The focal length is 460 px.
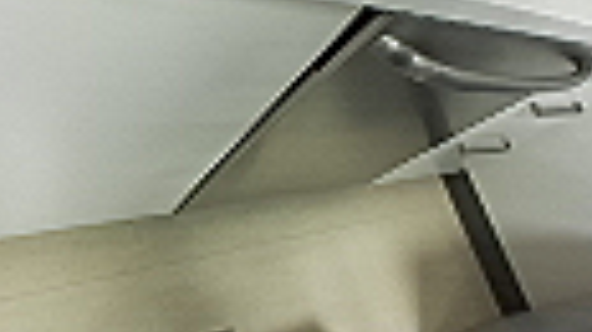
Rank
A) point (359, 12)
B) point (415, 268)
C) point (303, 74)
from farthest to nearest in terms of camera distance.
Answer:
point (415, 268) > point (303, 74) > point (359, 12)

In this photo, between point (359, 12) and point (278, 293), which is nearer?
point (359, 12)

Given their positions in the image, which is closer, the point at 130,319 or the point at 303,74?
the point at 303,74

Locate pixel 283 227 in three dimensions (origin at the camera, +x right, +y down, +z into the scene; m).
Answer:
(-0.036, 0.174, 1.318)

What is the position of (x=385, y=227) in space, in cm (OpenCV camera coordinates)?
(29.3, 20.1, 152.7)

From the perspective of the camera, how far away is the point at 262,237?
50.03 inches

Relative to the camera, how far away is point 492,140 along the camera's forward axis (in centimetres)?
134.2

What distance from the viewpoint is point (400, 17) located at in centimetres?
50.7

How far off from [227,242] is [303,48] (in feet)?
2.505

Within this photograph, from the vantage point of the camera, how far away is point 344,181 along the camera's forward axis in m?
1.300

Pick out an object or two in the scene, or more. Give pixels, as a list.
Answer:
- bar handle (487,79)

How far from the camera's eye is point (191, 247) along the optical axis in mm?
1154

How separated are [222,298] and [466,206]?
1012 mm

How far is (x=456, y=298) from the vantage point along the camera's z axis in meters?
1.560

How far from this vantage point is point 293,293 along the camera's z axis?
1.249 m

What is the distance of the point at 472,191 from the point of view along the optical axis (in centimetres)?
171.5

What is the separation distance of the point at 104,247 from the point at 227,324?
337 mm

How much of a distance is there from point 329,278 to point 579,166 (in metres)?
0.829
